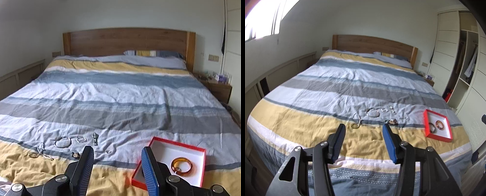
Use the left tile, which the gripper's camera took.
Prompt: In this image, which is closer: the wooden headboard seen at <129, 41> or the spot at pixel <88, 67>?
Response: spot at pixel <88, 67>

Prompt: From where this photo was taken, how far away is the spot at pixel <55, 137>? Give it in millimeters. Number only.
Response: 579

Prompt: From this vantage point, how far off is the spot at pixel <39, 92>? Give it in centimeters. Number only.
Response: 107.3

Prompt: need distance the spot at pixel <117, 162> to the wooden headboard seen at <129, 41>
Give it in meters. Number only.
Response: 1.730

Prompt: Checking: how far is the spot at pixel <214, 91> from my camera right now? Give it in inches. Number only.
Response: 62.8

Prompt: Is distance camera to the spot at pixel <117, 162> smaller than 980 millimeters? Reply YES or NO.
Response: YES

